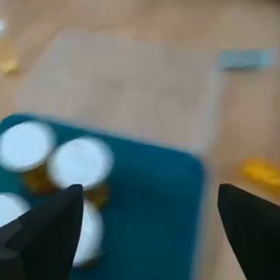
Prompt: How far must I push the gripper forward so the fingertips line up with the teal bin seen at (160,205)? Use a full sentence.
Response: Moving straight along its axis, the tool tip reaches the level of the teal bin seen at (160,205) after 13.2 cm.

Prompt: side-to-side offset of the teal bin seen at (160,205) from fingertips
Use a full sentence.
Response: With respect to the gripper tips, the lateral displacement of the teal bin seen at (160,205) is 2.1 cm right.

